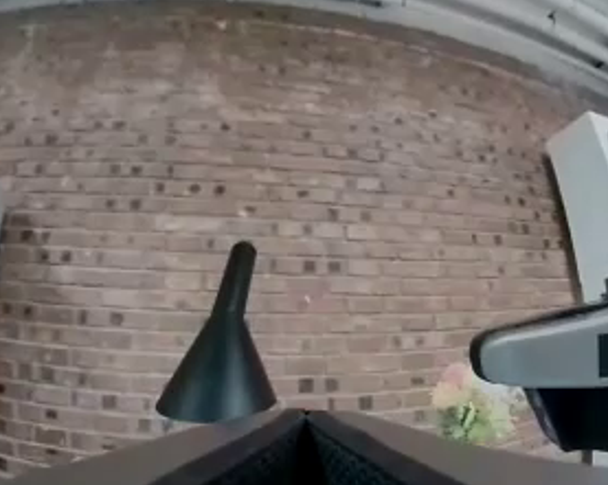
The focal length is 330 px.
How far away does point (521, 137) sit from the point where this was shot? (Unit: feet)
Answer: approximately 4.5 feet
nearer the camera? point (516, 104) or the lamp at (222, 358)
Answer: the lamp at (222, 358)
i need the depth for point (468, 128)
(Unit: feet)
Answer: approximately 4.3 feet
